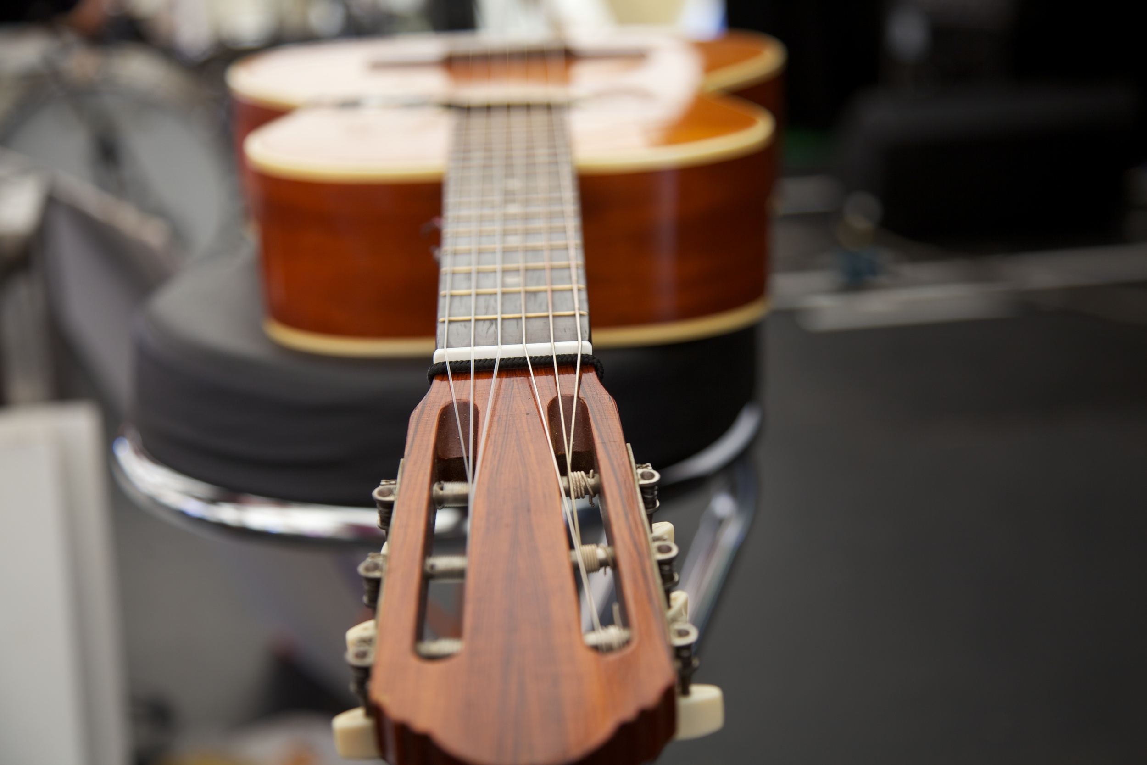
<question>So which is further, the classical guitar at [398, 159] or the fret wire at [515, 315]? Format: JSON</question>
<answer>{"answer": "classical guitar"}</answer>
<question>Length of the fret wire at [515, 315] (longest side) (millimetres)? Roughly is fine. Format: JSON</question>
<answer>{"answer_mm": 55}</answer>
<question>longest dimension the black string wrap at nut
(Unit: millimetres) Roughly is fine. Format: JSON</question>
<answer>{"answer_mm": 61}</answer>
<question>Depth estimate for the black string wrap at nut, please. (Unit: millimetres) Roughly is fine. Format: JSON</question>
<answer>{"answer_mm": 473}</answer>
